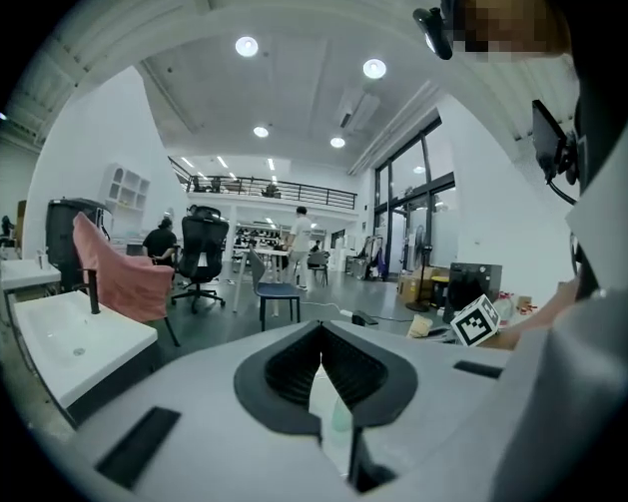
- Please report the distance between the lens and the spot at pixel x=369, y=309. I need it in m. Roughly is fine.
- 2.1 meters
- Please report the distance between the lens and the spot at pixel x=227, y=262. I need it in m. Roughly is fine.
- 5.1 meters
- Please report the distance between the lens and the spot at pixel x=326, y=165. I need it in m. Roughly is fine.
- 6.3 meters
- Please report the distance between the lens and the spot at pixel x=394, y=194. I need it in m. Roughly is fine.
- 4.4 meters
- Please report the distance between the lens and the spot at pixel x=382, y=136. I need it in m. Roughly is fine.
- 3.8 meters
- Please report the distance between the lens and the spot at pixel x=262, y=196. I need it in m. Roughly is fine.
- 6.0 meters
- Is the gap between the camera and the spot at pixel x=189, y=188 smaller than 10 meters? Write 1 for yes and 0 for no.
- 1
